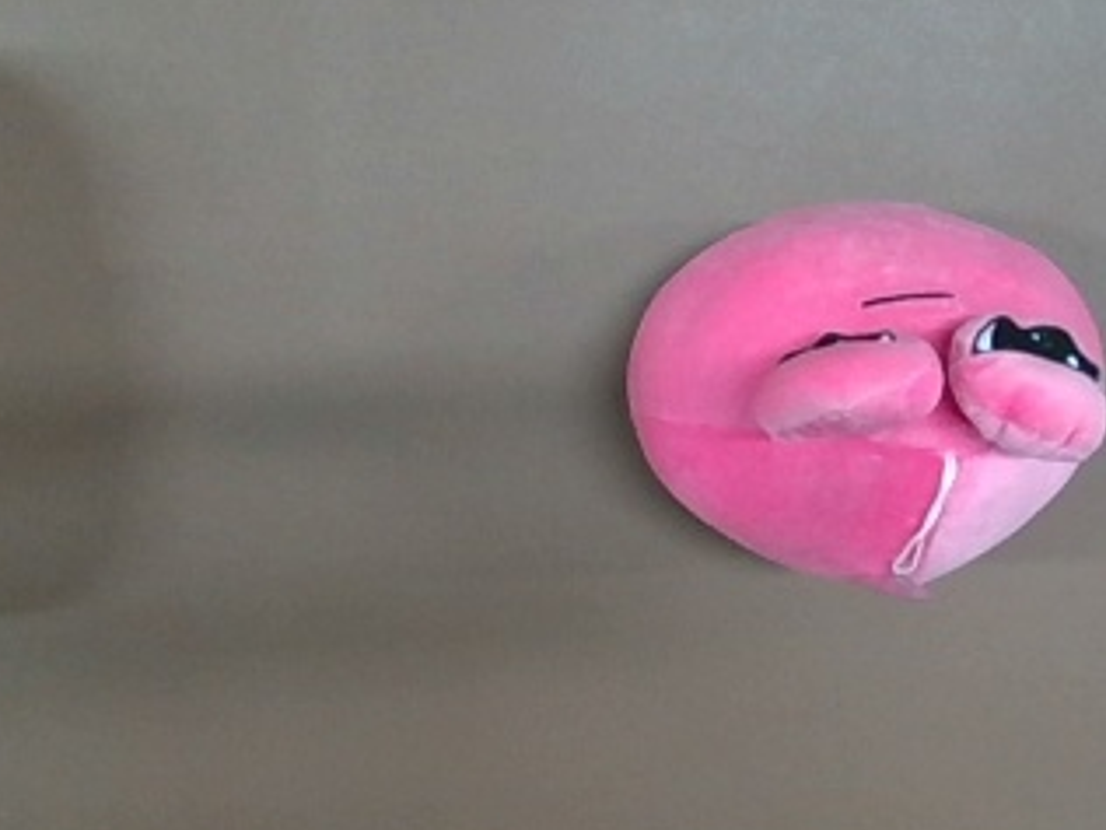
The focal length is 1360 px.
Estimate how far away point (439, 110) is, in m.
0.600
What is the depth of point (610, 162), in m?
0.603
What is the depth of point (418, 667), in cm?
66.2
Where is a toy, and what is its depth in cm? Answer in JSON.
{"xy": [869, 379], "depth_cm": 43.3}
